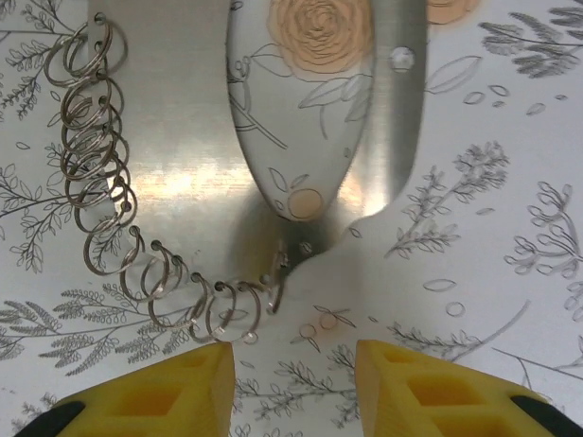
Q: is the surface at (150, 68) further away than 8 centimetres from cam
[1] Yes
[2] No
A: [1]
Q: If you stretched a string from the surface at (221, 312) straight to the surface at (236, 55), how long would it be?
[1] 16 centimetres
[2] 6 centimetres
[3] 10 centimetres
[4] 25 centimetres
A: [3]
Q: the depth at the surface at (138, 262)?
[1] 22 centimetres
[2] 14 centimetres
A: [2]
